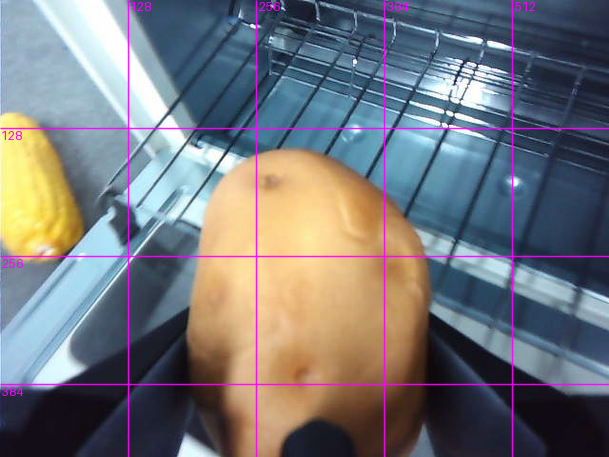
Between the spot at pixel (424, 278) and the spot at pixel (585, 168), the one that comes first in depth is the spot at pixel (424, 278).
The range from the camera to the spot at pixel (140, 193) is 25.0 cm.
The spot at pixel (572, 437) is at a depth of 6.2 cm.
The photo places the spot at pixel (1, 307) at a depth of 27.4 cm.
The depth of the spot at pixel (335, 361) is 7.9 cm.
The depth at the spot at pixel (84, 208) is 29.4 cm.
